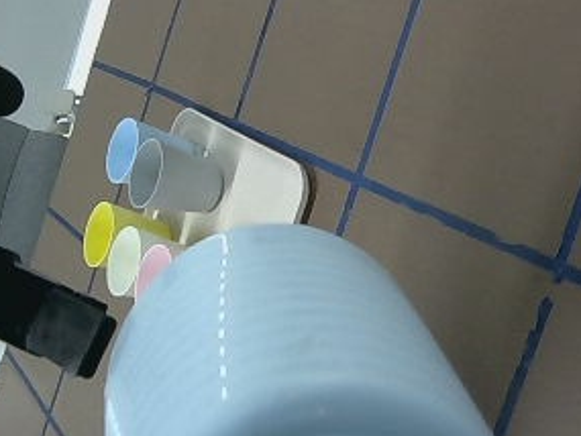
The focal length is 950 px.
Can you tell if the spot at x=376, y=375 is closer to the camera than the spot at x=58, y=37? -> yes
Which of these is closer to the viewer: the spot at x=190, y=131 or the spot at x=104, y=49? -> the spot at x=190, y=131
Between the spot at x=104, y=49 and the spot at x=376, y=375, how far is it, in millimeters? Don't use digits. -> one thousand three hundred twenty-two millimetres
What distance separates the spot at x=231, y=239 from the camera, in millimeters? Don't use digits. -> one hundred eighty-eight millimetres
Tell me how far it is between the spot at x=557, y=33 and the spot at x=194, y=373. I need it in millimeters. Don't use digits. -> six hundred eleven millimetres
How far is the spot at x=557, y=33 from me, looking through this camera, in millimeters? Don't use digits. -> six hundred ninety-three millimetres
